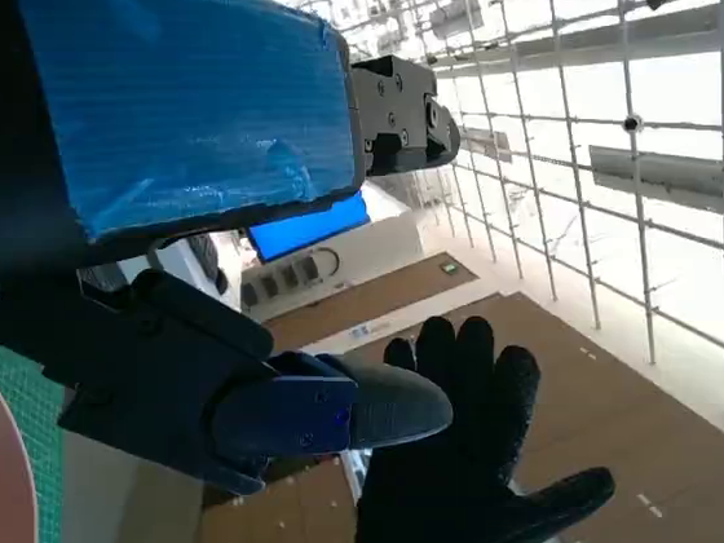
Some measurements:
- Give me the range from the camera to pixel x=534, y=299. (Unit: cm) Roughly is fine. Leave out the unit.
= 406
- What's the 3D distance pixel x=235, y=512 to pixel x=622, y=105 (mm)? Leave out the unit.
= 3368
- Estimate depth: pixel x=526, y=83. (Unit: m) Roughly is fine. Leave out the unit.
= 4.03
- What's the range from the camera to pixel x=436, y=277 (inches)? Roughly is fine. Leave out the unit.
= 192
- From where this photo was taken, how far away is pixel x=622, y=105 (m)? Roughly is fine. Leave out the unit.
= 3.22
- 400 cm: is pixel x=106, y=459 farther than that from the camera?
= no
